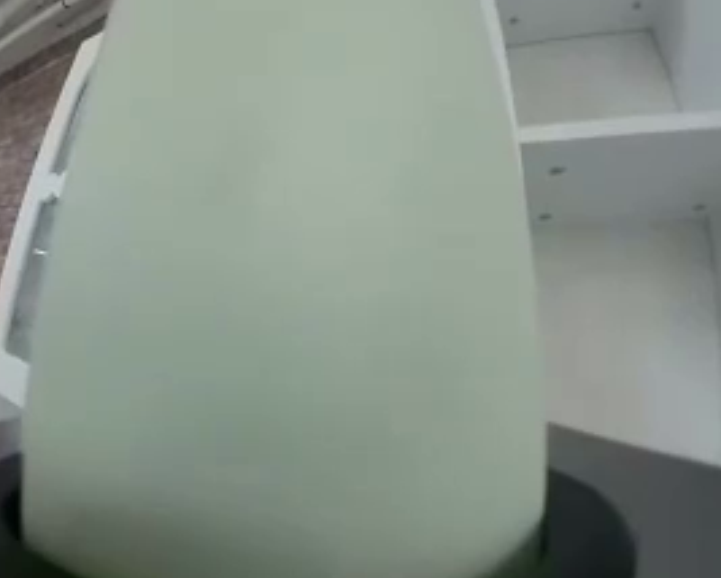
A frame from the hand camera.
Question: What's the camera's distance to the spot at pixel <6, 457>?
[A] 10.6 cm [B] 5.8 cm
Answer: [B] 5.8 cm

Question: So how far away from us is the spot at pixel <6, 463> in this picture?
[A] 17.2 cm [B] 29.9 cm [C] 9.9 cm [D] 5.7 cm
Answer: [D] 5.7 cm

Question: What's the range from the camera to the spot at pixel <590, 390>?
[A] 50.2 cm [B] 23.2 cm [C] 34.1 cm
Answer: [A] 50.2 cm

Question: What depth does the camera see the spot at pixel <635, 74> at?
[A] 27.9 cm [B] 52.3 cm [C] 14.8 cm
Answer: [B] 52.3 cm

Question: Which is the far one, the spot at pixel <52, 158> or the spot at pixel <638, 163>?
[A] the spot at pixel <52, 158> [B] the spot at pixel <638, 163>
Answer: [A] the spot at pixel <52, 158>

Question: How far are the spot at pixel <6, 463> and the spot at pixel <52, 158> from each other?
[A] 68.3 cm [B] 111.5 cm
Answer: [A] 68.3 cm

